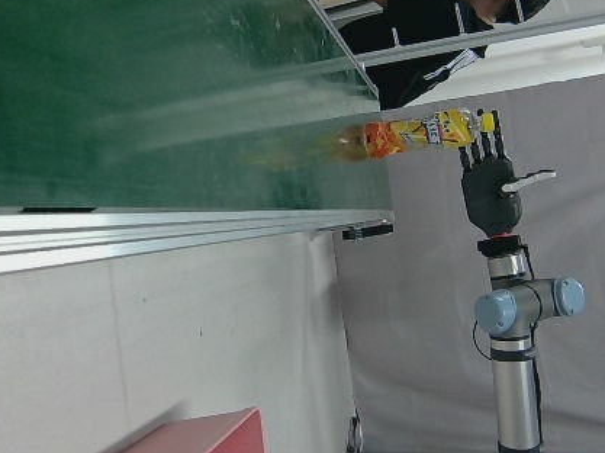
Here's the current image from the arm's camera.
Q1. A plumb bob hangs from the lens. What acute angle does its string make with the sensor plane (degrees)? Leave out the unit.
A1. 12

